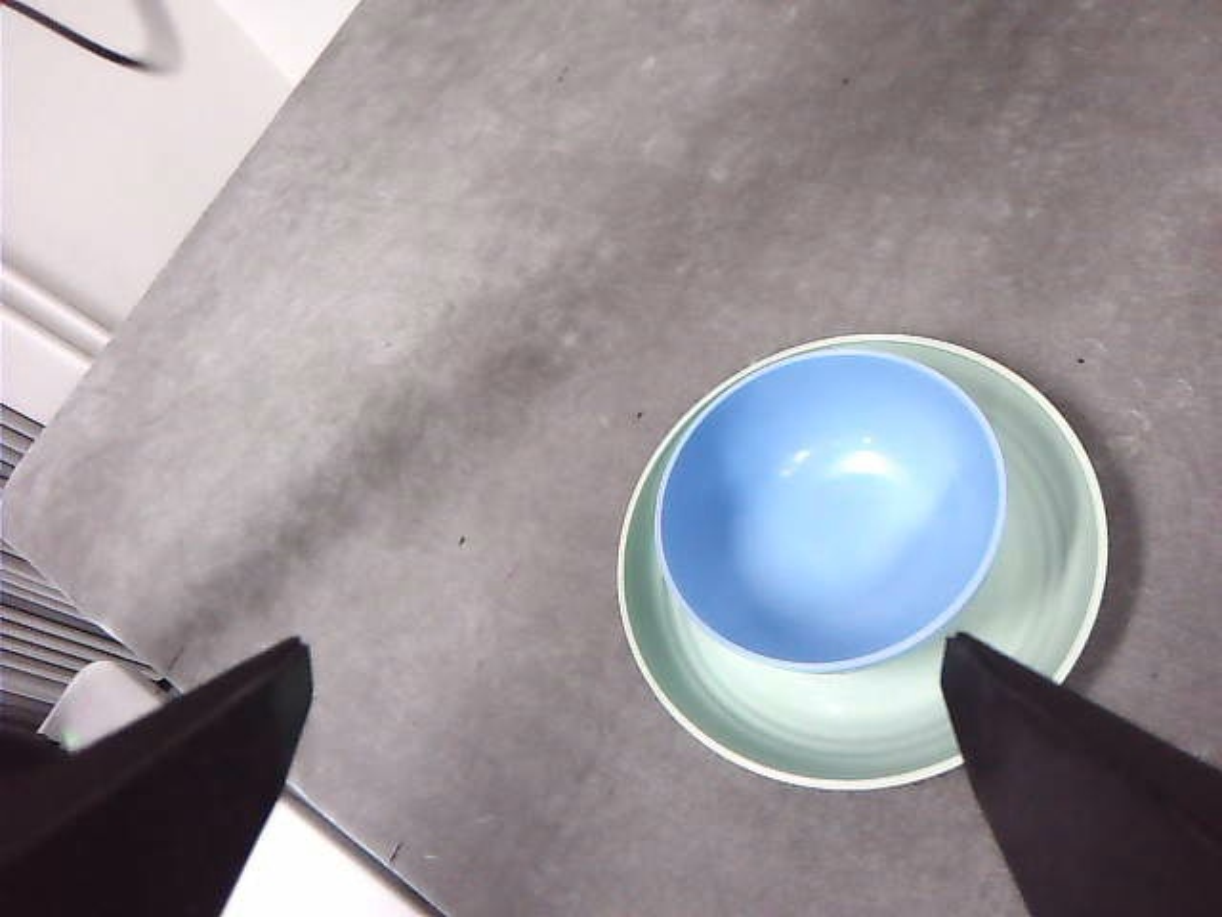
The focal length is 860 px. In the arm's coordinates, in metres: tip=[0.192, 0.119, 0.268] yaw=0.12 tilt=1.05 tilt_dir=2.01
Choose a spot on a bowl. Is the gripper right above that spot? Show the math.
Bowl: at (831, 507)
Where the gripper would land: (952, 894)
Offset right in the picture ≈ -0.020 m
Offset up in the picture ≈ 0.155 m
Picture right, in the arm's axes = (cos(yaw), sin(yaw)) = (cos(0.12), sin(0.12)) = (0.993, 0.120)
Picture up, in the arm's axes = (-sin(yaw), cos(yaw)) = (-0.120, 0.993)
Move = offset right * picture right + offset up * picture up = -0.020 * (0.993, 0.120) + 0.155 * (-0.120, 0.993) = (-0.038, 0.152) m
Goal = tip + move = (0.192, 0.119) + (-0.038, 0.152) = (0.154, 0.271) m
Length of the move = sqrt((-0.038)^2 + 0.152^2) = 0.157 m
Lined up (within 0.02 m)? 0.157 >= 0.02, so no
